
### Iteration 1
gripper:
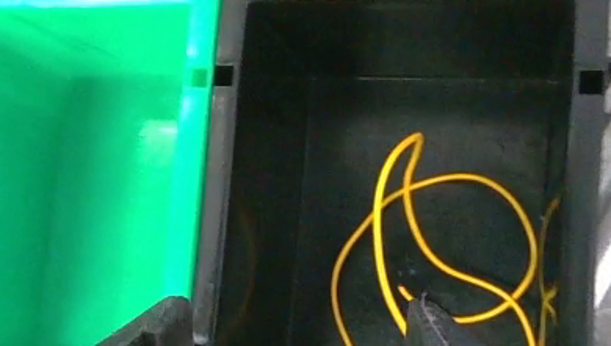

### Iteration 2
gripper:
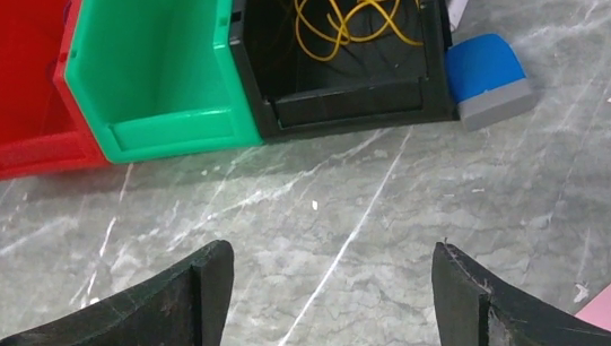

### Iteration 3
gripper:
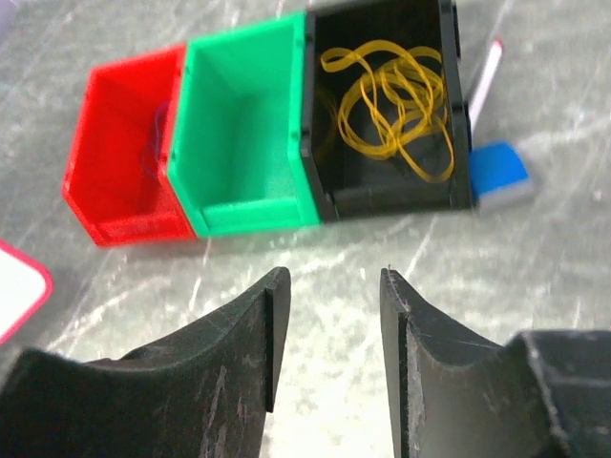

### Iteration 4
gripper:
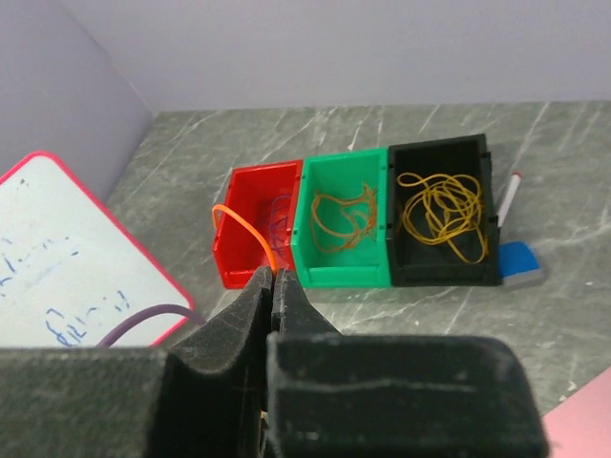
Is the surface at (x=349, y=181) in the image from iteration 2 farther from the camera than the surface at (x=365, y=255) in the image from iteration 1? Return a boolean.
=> true
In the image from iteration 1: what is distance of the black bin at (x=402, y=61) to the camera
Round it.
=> about 0.26 metres
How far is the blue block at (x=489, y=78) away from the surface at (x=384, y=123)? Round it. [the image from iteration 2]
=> about 0.07 metres
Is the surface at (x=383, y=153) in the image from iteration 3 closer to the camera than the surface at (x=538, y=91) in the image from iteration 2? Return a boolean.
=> false
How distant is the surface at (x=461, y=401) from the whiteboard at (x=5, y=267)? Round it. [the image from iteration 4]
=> about 0.65 metres
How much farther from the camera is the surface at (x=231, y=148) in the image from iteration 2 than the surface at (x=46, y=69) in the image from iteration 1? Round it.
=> 0.06 metres
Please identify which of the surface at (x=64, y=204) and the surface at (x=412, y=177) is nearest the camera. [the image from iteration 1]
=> the surface at (x=412, y=177)
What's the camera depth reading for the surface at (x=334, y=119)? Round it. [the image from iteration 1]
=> about 0.29 metres
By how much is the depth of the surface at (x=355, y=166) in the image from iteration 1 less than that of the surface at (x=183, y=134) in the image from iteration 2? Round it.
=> 0.05 metres
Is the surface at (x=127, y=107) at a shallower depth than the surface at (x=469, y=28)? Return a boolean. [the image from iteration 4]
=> false
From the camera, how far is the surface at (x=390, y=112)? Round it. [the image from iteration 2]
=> about 0.29 metres
